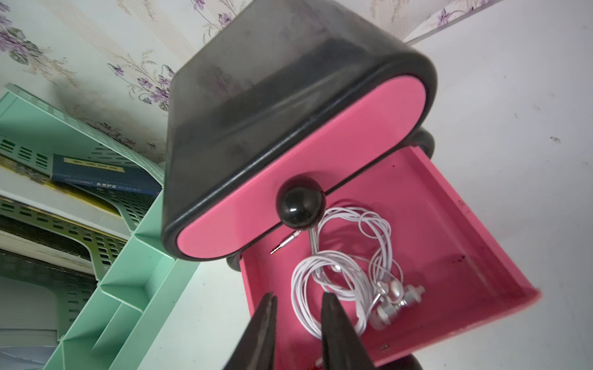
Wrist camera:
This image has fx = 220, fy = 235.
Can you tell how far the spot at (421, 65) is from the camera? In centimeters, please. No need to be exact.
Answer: 11
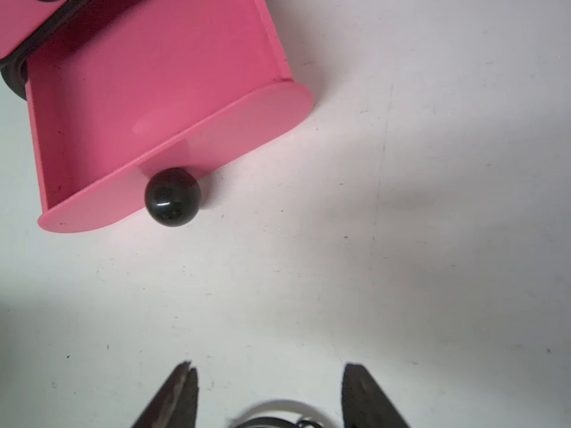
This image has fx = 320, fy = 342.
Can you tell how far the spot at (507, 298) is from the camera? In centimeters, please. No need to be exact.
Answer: 14
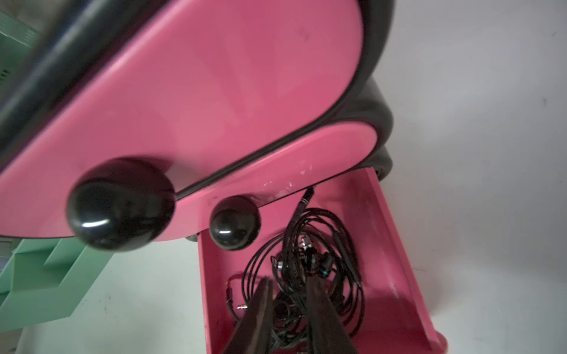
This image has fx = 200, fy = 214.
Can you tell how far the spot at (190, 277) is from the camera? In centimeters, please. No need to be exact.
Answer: 25
